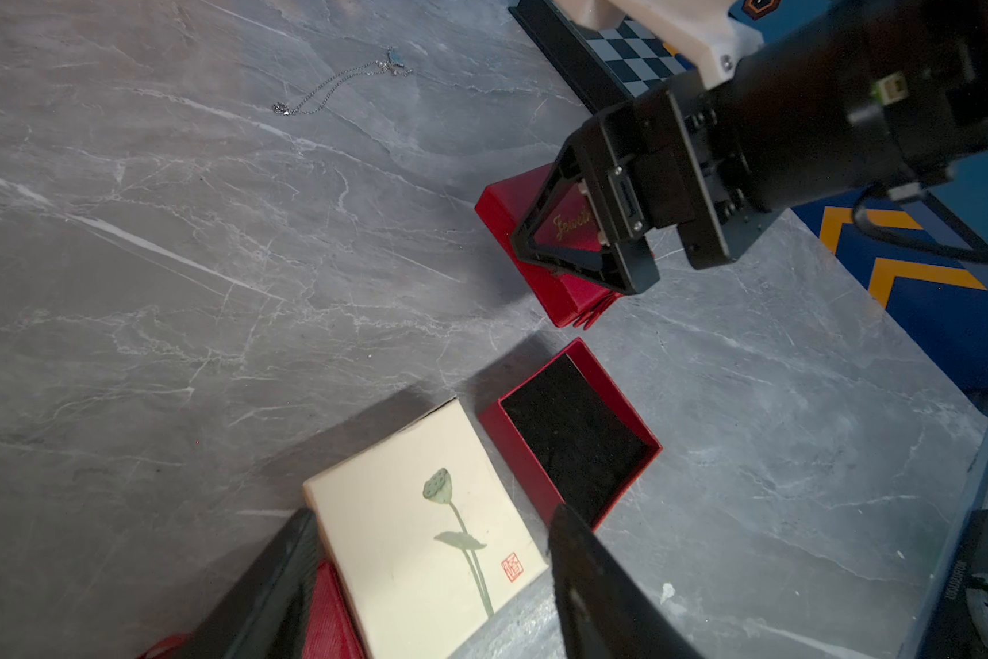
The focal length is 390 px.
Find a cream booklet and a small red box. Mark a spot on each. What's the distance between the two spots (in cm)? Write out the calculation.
Cream booklet: pixel (434, 552), depth ≈ 17.7 cm
Small red box: pixel (534, 478), depth ≈ 22.7 cm
Offset in the image plane ≈ 5.9 cm
Depth offset = 22.7 - 17.7 = 5.0 cm
Total distance = √(offset in the image plane² + depth offset²) = √(5.9² + 5.0²) = 7.7 cm
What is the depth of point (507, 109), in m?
0.415
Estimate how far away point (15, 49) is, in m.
0.276
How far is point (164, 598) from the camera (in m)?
0.172
